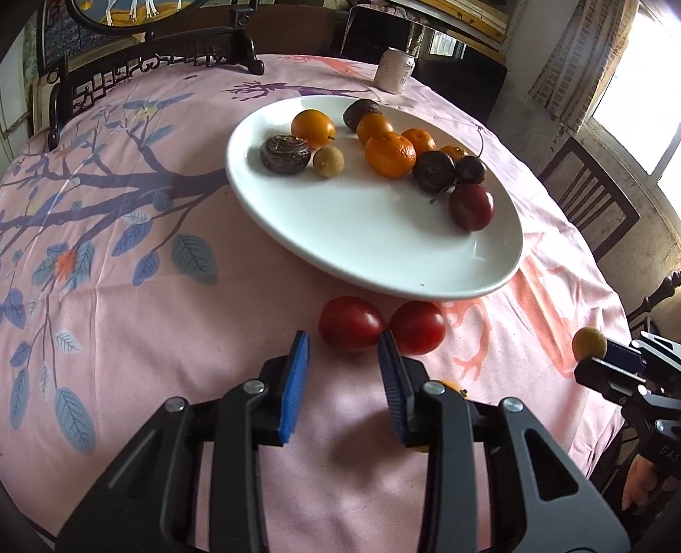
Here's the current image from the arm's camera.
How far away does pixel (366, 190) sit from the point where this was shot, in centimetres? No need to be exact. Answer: approx. 21 centimetres
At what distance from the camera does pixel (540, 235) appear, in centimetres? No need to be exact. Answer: approx. 25 centimetres
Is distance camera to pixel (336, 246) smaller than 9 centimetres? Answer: no
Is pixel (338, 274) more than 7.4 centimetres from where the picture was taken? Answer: yes
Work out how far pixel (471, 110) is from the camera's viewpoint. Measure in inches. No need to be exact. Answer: approx. 45 inches
